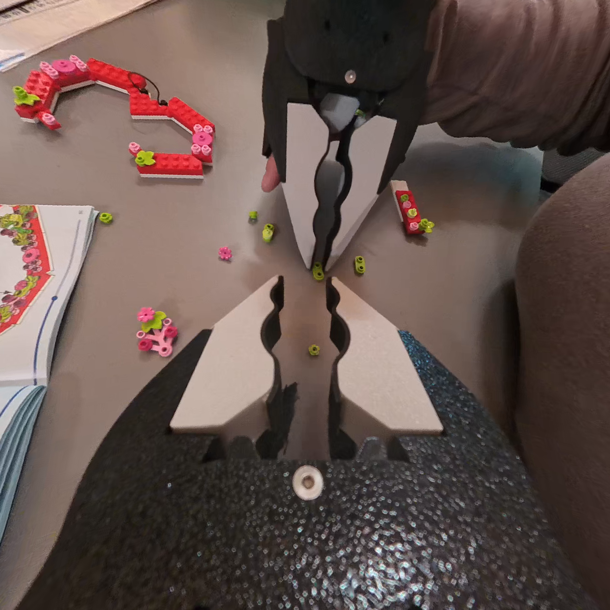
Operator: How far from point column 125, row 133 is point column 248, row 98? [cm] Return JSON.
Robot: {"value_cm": 12.8}
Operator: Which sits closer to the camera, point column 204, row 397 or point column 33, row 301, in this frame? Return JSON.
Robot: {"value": "point column 204, row 397"}
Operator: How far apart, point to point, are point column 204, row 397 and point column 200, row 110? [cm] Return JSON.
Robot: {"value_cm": 29.0}
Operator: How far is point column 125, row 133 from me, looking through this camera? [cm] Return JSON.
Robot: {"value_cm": 22.3}
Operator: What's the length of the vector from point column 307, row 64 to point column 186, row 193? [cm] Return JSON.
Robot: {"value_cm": 13.0}
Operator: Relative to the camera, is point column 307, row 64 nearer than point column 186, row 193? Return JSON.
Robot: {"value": true}
